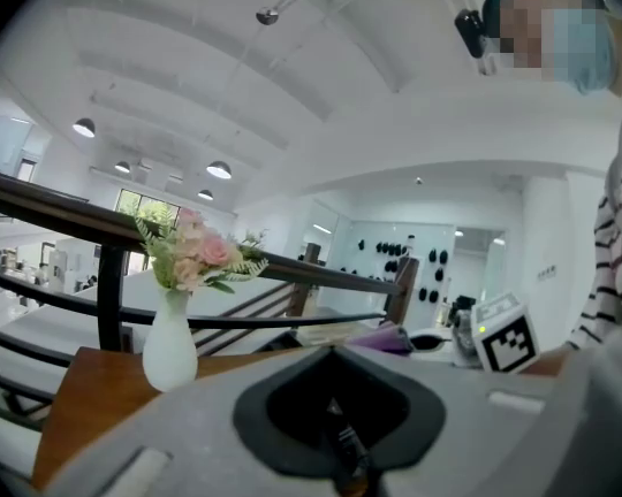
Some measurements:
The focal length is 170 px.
How far is point (409, 257) from me, looking through this camera? Roughly is fine.
about 1.4 m
Which has the larger distance to the camera, point (476, 166) or point (194, 176)?
point (194, 176)
Can you tell if point (452, 127) is closer to the camera than point (347, 204)?
yes
I'd like the distance from the camera to point (460, 220). Roughly is fine.
about 2.7 m
How far away from the viewer does point (262, 180) sit? Roughly is fine.
about 4.2 m
Could you work out the distance between point (347, 204) and point (262, 180)? Roughly is fine.
about 2.2 m
What's the distance between point (194, 176) and point (452, 127)? Roughly is fine.
about 6.3 m
